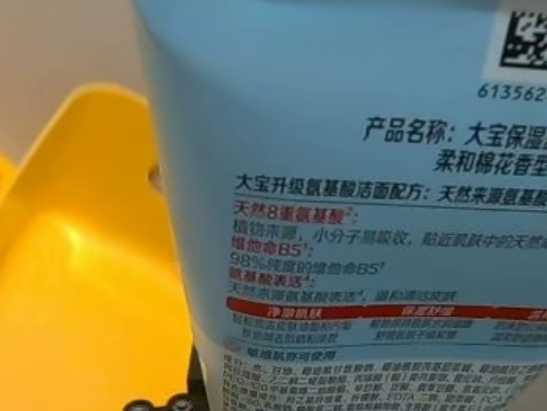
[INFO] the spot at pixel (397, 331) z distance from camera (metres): 0.081
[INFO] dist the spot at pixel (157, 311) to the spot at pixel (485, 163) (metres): 0.380
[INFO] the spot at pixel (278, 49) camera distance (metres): 0.054
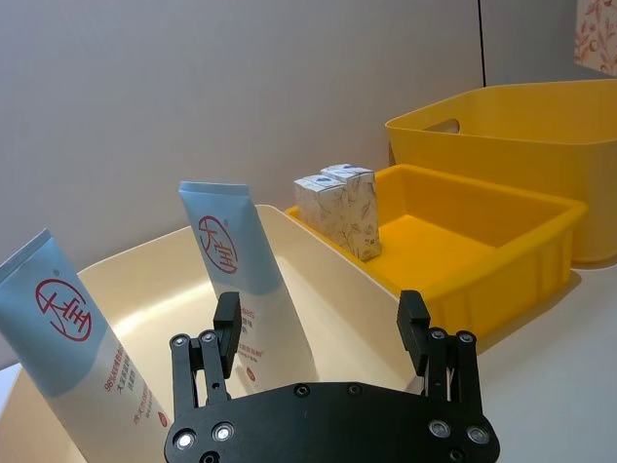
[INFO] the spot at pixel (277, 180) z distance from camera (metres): 0.492
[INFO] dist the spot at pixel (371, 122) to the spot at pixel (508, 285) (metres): 0.310
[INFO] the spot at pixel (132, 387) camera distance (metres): 0.222
